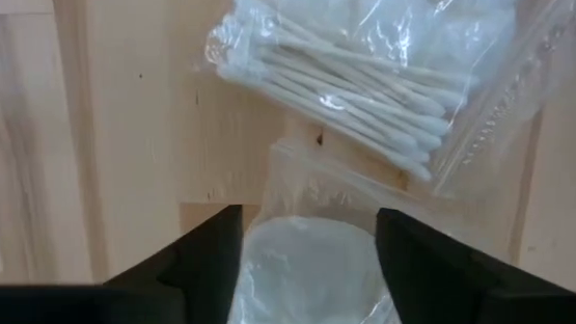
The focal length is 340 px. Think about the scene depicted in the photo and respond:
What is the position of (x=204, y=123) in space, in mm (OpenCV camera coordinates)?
(-32, -15, 127)

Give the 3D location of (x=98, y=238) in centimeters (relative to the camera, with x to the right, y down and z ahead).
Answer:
(-8.2, 3.3, 14.2)

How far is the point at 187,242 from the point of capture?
76 mm

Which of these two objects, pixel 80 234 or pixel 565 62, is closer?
pixel 565 62

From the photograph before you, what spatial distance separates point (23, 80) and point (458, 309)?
16.4cm

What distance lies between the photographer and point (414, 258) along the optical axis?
8.1cm

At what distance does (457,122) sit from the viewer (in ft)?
0.393

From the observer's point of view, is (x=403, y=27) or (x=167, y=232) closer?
(x=403, y=27)

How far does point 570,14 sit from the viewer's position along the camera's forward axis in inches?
4.32

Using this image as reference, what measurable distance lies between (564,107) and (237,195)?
0.120m

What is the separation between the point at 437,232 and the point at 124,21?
12.5cm

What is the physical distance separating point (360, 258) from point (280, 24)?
8.3cm

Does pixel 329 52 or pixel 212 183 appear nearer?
pixel 329 52

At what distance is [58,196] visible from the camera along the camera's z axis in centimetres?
13.9

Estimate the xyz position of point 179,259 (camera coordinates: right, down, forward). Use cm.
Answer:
(-2.2, 2.0, 6.8)

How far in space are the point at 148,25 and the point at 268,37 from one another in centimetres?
5.3

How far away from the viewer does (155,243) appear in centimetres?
14.0

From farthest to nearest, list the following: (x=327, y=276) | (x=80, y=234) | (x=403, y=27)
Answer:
(x=80, y=234)
(x=327, y=276)
(x=403, y=27)

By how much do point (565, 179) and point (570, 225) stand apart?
0.018 m

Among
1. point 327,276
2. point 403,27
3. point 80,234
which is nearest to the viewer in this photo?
point 403,27

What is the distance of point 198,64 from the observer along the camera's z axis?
123 mm

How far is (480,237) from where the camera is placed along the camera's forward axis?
0.129m

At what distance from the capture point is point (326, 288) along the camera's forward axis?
0.120m
